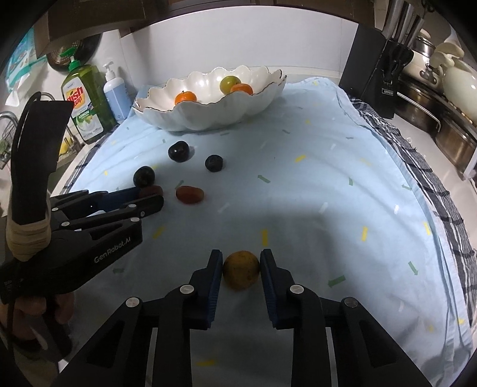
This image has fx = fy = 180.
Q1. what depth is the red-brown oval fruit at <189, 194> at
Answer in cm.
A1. Around 18 centimetres

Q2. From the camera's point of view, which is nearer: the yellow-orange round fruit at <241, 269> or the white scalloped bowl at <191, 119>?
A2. The yellow-orange round fruit

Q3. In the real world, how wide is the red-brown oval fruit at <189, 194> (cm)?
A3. Around 2 centimetres

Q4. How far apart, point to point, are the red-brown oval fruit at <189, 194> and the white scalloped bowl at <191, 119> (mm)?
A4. Around 117 millimetres

